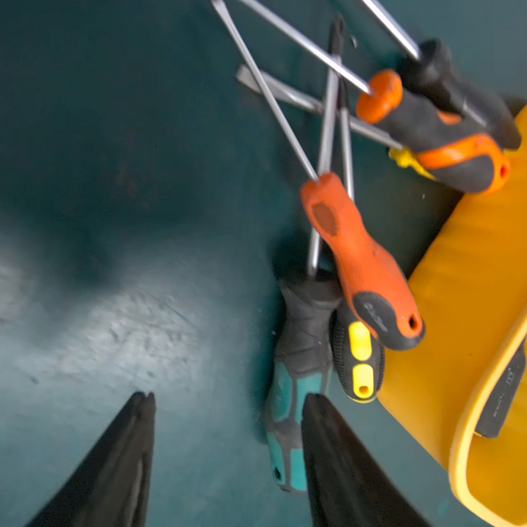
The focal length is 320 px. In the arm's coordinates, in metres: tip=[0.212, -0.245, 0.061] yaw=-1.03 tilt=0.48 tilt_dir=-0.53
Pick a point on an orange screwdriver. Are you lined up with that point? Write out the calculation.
Orange screwdriver: pixel (376, 290)
Spot straight below the gripper: (180, 327)
Gap right in the image ≈ 0.071 m
Gap up in the image ≈ 0.018 m
Image right, in the arm's axes = (cos(yaw), sin(yaw)) = (cos(-1.03), sin(-1.03)) = (0.515, -0.857)
Image up, in the arm's axes = (-sin(yaw), cos(yaw)) = (0.857, 0.515)
Move = gap right × image right + gap up × image up = 0.071 × (0.515, -0.857) + 0.018 × (0.857, 0.515) = (0.052, -0.052) m
New position = tip + move = (0.212, -0.245) + (0.052, -0.052) = (0.264, -0.297) m
Distance to move = √(0.052² + (-0.052)²) = 0.074 m
Lined up (within 0.02 m)? 0.074 ≥ 0.02, so no
